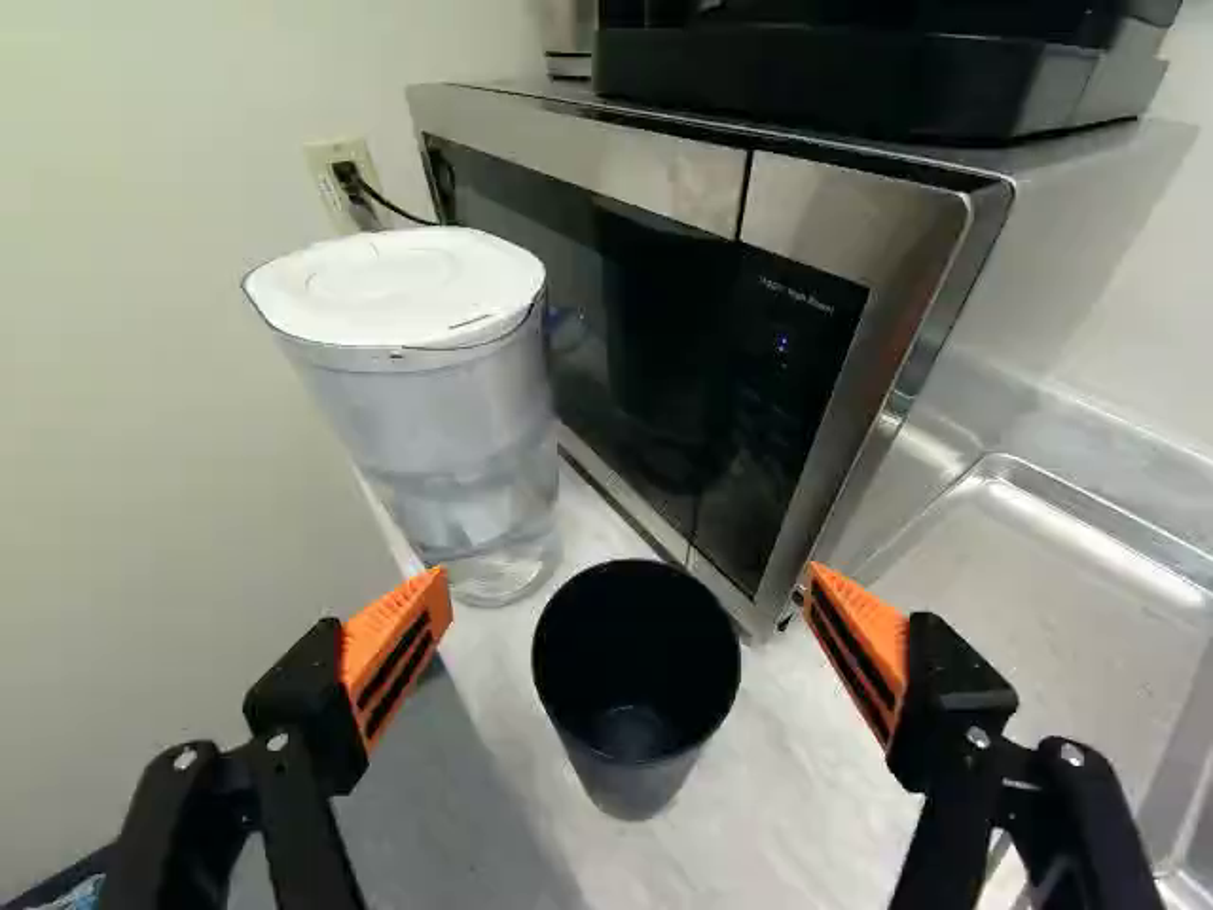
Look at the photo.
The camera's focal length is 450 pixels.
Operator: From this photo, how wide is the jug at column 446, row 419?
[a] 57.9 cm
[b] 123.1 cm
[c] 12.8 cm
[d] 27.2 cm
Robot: c
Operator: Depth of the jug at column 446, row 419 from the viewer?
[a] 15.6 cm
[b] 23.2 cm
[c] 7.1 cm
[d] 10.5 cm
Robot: b
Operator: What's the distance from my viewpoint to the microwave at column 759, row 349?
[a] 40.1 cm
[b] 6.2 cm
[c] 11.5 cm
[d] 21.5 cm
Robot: d
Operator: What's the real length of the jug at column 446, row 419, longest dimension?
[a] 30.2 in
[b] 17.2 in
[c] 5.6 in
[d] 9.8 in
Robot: d
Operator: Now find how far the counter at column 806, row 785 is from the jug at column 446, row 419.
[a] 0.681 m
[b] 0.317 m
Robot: b
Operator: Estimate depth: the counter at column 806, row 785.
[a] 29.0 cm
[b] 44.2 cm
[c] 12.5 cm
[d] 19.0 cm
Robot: a
